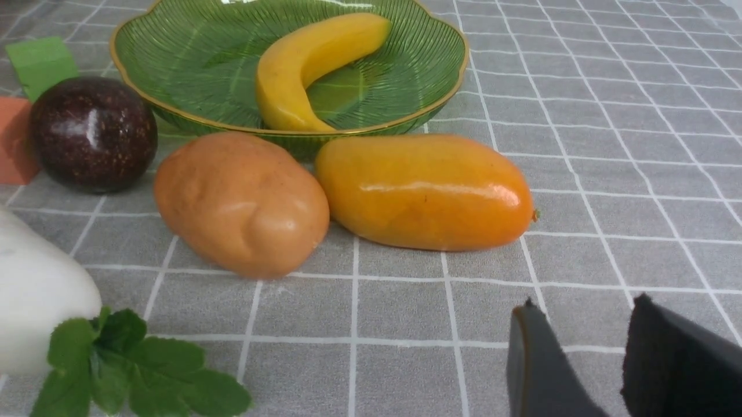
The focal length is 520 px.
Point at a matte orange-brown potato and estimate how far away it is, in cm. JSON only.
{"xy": [240, 203], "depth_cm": 23.4}
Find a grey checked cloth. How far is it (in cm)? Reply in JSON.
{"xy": [609, 174], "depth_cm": 35.6}
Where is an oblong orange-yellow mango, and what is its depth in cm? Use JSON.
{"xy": [423, 191], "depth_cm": 26.3}
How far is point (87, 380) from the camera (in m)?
0.19
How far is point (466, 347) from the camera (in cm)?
25.0
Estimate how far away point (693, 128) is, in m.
0.41
